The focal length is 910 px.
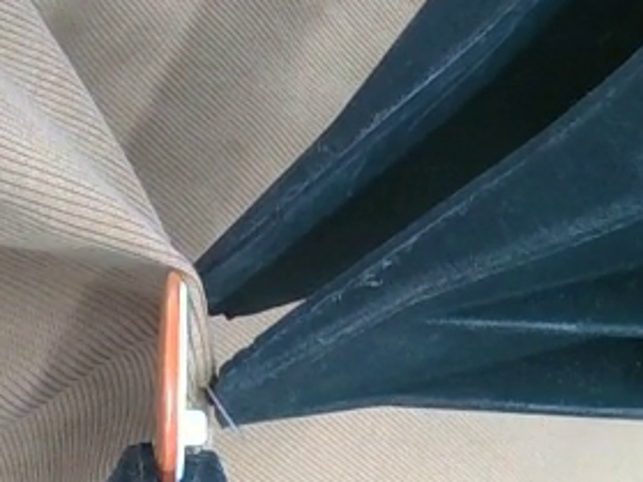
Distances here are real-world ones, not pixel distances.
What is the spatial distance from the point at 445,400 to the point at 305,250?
0.113 feet

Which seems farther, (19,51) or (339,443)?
(339,443)

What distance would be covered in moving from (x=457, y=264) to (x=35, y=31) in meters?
0.08

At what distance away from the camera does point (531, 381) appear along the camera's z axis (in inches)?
6.16

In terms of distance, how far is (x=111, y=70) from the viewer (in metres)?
0.21

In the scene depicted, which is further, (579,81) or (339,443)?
(339,443)

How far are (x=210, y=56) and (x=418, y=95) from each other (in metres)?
0.10

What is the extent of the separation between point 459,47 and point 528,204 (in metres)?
0.03

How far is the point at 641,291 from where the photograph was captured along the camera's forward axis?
0.464 ft

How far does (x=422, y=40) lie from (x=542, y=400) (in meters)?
0.06

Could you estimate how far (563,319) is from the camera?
0.14m

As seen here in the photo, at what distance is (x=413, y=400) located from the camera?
15.1 cm

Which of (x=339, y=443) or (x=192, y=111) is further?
(x=339, y=443)

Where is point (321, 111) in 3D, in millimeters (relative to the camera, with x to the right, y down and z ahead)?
(-1, -34, 251)

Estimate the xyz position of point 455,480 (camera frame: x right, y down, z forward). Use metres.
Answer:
(0.043, 0.078, 0.292)

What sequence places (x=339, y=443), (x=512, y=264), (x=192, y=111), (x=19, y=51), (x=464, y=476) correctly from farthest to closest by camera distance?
(x=464, y=476) → (x=339, y=443) → (x=192, y=111) → (x=19, y=51) → (x=512, y=264)

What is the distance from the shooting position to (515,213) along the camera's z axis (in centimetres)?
12.2

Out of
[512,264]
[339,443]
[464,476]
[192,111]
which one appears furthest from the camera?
[464,476]

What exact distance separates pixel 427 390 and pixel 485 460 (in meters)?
0.16

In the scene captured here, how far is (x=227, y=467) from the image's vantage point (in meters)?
0.24

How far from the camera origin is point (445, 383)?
153 mm

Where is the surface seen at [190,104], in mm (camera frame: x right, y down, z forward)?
(-32, -33, 225)

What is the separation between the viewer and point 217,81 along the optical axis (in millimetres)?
230
